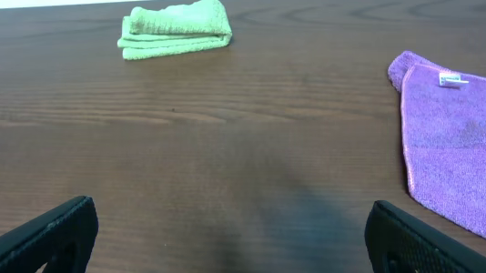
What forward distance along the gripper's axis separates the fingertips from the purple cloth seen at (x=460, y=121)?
19 centimeters

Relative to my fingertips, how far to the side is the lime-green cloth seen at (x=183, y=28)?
6 centimeters left

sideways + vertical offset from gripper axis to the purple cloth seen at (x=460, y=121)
24 centimeters right, then 7 centimeters down

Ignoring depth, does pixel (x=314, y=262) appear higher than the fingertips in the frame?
no

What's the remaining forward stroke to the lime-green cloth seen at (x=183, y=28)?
36 centimeters

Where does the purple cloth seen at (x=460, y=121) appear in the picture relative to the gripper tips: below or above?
above

